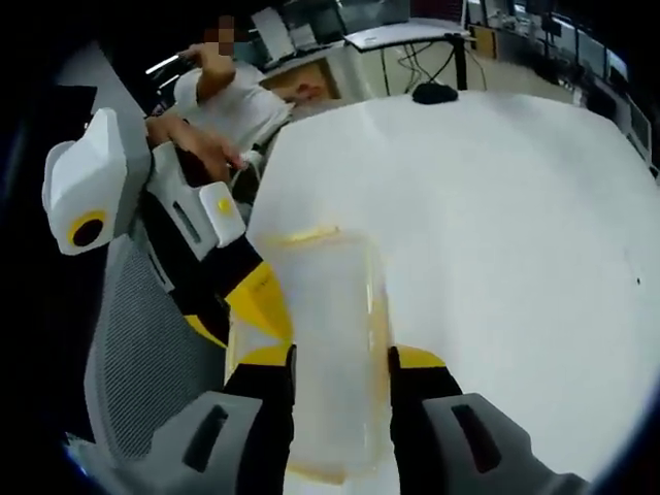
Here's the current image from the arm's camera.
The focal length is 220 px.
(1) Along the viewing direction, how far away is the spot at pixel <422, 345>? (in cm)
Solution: about 16.4 cm
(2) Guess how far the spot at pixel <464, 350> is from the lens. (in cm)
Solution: about 14.9 cm
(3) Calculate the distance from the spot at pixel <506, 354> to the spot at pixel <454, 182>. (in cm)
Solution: about 20.0 cm
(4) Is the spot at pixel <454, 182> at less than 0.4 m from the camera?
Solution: yep
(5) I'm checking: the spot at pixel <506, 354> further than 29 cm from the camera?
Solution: nope
